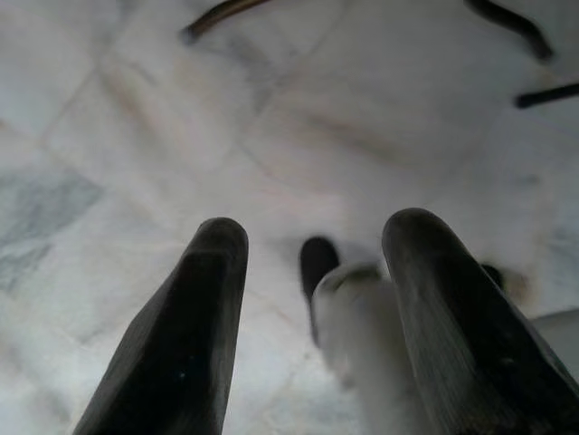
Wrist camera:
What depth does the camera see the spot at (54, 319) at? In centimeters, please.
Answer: The distance from the camera to the spot at (54, 319) is 62.9 centimeters.
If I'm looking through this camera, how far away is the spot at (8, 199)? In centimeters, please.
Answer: From the viewpoint of this photo, the spot at (8, 199) is 62.7 centimeters away.
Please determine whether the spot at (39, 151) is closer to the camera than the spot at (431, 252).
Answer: no
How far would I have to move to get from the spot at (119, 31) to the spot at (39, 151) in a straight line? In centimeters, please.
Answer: In the real scene, the spot at (119, 31) and the spot at (39, 151) are separated by 24.9 centimeters, point to point.
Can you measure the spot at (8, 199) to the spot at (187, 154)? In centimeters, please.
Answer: The real-world distance between the spot at (8, 199) and the spot at (187, 154) is approximately 31.9 centimeters.
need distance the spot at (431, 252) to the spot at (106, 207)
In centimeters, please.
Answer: The segment joining the spot at (431, 252) and the spot at (106, 207) has a length of 64.7 centimeters.
